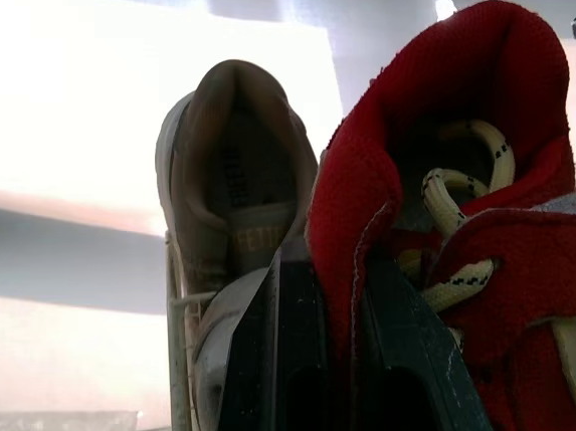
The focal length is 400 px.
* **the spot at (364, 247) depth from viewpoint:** 2.9 inches
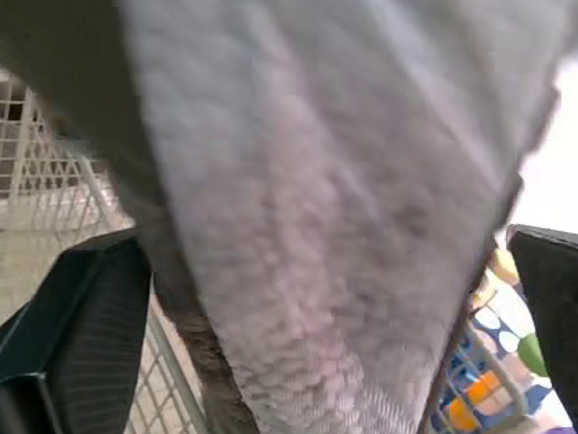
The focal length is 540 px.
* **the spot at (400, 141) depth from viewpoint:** 2.7 inches
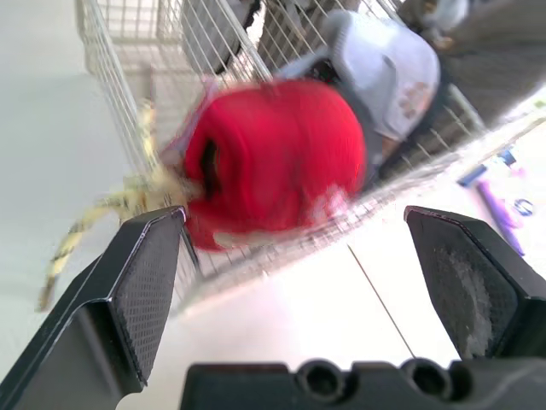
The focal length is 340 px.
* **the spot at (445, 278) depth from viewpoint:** 3.2 inches
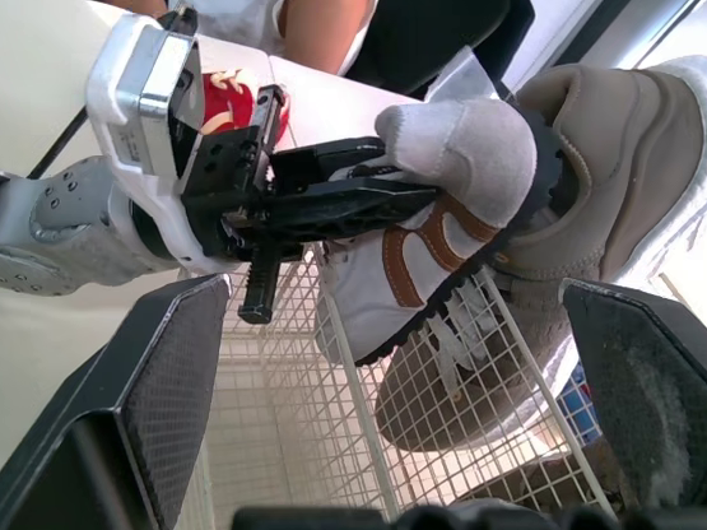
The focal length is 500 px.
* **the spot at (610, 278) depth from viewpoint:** 9.5 inches
